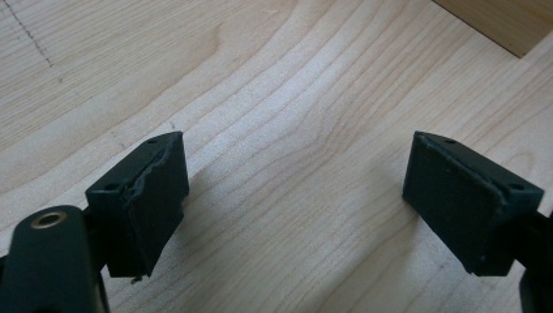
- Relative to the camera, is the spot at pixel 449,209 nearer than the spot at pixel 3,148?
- yes
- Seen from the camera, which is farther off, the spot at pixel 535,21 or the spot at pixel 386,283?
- the spot at pixel 535,21
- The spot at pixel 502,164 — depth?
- roughly 4.1 inches
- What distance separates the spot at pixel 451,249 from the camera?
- roughly 2.8 inches
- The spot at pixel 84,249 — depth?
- roughly 2.0 inches
